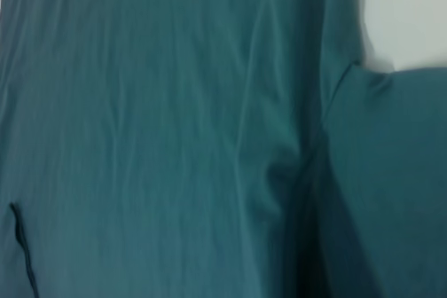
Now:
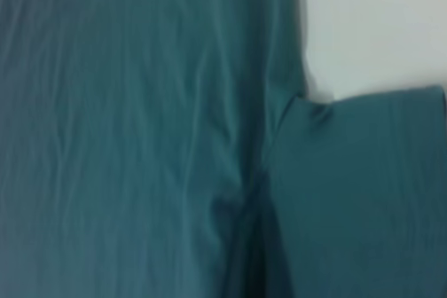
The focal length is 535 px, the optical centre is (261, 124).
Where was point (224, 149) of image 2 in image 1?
[279, 117]
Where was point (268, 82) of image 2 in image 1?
[323, 49]
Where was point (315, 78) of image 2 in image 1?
[373, 42]
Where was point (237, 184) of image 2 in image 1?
[293, 152]
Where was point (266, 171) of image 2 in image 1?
[323, 139]
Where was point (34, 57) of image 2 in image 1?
[81, 31]
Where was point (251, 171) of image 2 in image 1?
[307, 139]
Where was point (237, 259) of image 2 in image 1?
[295, 226]
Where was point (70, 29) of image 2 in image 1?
[116, 3]
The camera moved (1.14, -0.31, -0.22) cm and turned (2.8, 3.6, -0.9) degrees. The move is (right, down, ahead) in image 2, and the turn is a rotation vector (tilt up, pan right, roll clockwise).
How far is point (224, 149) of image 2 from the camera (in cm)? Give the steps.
Match in image 1: (279, 117)
Lens distortion: small
Corrected for the turn = (279, 117) rotated by (-2.8, -3.6, 0.9) degrees = (245, 143)
Disparity in x = 245 − 224 = 21 px
Pixels from centre = 245 − 261 = -16 px
Depth = (focal length × move right − pixels from centre × move ahead) ÷ disparity = (535 × 1.14 − (-16) × (-0.22)) ÷ 21 = (609.9 − 3.52) ÷ 21 = 606.38 ÷ 21 = 28.9 cm
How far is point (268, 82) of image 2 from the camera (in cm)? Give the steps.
Match in image 1: (323, 49)
Lens distortion: small
Corrected for the turn = (323, 49) rotated by (-2.8, -3.6, 0.9) degrees = (290, 77)
Disparity in x = 290 − 268 = 22 px
Pixels from centre = 290 − 261 = 29 px
Depth = (focal length × move right − pixels from centre × move ahead) ÷ disparity = (535 × 1.14 − 29 × (-0.22)) ÷ 22 = (609.9 − (-6.38)) ÷ 22 = 616.28 ÷ 22 = 28.0 cm
